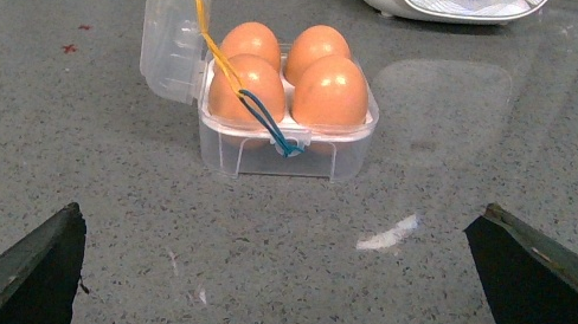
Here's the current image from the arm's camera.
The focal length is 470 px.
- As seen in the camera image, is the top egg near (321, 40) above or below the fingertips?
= above
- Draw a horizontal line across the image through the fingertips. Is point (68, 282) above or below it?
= below
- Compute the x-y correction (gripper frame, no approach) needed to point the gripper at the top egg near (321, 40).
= right 1.7in, down 1.3in
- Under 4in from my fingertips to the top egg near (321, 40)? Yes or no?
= no
